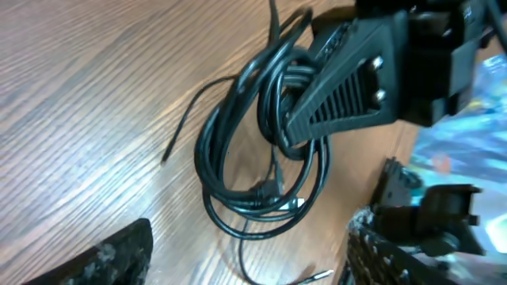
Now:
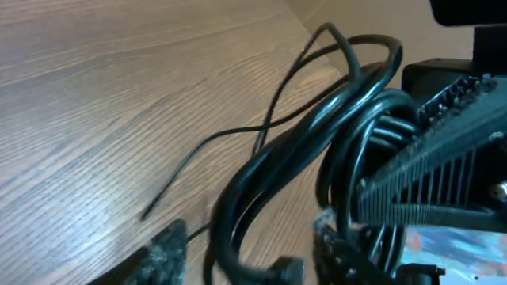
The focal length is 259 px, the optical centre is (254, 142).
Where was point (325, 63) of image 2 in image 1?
out of view
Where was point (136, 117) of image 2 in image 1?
[99, 56]
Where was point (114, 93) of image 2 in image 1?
[66, 29]
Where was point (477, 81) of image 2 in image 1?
moved
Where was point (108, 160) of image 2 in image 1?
[72, 109]
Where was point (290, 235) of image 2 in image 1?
[298, 171]
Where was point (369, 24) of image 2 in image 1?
out of view
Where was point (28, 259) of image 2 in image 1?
[0, 222]
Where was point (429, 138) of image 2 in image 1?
moved
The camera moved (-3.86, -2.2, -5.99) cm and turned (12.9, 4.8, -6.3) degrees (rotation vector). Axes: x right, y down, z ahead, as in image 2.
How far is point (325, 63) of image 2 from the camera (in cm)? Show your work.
Match in image 1: out of view, so can't triangulate
Estimated depth ≈ 82.1 cm
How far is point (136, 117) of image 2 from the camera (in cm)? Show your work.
Match in image 1: (99, 56)
Lens distortion: small
With the camera's turn undone = (99, 56) rotated by (-12.9, -4.8, 6.3) degrees = (85, 97)
Disparity in x = 85 − 136 = -51 px
Pixels from centre = 85 − 254 = -169 px
Depth = (focal length × move right − pixels from centre × move ahead) / disparity = (259 × (-3.86) − (-169) × (-5.99)) / (-51) = (-999.74 − 1012.31) / (-51) = -2012.05 / (-51) = 39.5 cm
